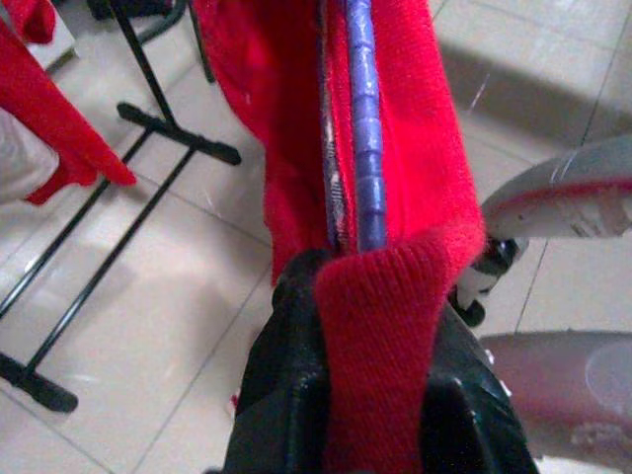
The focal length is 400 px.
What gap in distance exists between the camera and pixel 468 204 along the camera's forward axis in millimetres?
70

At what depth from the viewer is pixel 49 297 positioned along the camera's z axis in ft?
2.932

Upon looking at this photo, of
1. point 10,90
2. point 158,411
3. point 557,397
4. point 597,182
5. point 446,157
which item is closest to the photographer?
point 446,157

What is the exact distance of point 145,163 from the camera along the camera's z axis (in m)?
1.034

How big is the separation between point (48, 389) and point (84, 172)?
443mm

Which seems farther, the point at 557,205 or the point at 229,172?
the point at 229,172

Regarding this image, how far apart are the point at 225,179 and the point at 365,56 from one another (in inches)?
37.66

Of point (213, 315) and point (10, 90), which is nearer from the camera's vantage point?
point (10, 90)

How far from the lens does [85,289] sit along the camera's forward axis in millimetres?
900

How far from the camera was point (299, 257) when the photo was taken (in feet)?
0.277

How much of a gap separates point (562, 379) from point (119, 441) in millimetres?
806

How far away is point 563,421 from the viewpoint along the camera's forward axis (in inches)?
11.12

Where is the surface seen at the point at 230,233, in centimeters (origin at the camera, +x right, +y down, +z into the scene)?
(-20.9, -1.4, 95.2)

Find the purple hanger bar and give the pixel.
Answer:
[363, 128]

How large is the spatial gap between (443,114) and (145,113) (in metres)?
1.183

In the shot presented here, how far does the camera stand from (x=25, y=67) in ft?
1.820

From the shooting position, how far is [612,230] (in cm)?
41.4

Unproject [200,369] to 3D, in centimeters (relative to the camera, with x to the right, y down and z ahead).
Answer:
(-24.4, 26.9, 82.9)
